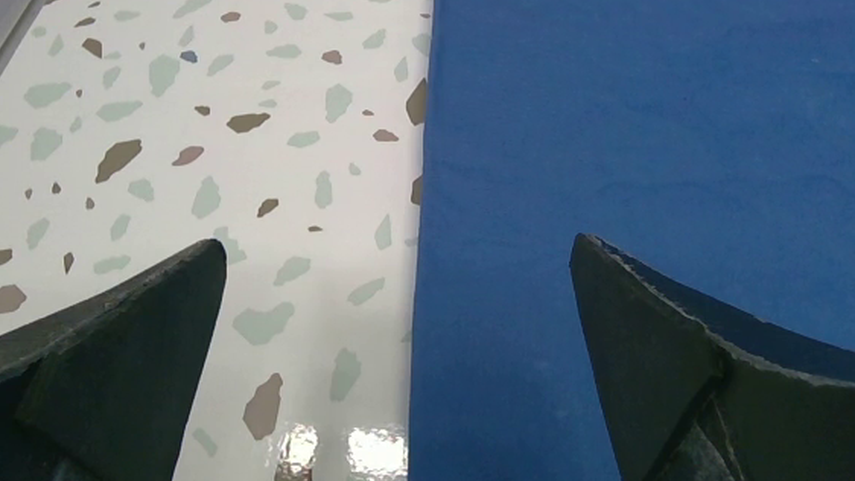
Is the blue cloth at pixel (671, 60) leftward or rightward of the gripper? Easy: right.
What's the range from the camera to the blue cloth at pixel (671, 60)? Estimated at 26.8 cm.
